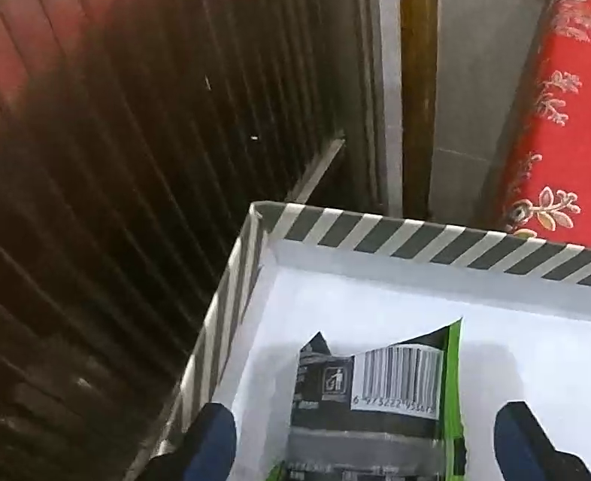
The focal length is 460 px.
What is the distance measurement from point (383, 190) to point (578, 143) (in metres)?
0.538

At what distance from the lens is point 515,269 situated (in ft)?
0.446

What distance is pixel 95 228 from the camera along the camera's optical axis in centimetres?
25.6

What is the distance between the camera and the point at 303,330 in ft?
0.512

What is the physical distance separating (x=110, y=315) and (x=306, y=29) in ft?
0.990

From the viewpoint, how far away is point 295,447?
4.37 inches

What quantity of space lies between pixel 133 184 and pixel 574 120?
256 mm

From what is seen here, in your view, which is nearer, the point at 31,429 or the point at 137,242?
the point at 31,429

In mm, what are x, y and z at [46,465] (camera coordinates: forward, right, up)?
(242, -165, -136)

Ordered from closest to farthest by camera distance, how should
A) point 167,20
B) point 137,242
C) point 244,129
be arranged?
point 167,20 → point 137,242 → point 244,129

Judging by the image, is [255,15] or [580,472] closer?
[580,472]

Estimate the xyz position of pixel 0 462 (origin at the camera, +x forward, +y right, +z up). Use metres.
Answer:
(0.207, -0.177, -0.119)

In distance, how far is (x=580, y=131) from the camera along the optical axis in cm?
20.3

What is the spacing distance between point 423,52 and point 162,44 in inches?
17.44

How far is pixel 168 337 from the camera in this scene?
0.346m

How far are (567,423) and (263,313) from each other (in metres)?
0.109

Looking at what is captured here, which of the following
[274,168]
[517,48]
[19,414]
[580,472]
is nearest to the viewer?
[580,472]

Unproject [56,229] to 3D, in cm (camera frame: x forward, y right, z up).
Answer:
(23.0, -13.0, 0.9)

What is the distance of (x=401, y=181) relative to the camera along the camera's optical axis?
736 mm

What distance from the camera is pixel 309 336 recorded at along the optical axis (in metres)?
0.154

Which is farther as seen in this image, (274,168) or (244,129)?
(274,168)

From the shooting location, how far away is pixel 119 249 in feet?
0.917

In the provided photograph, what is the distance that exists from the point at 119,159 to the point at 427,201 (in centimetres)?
69.4
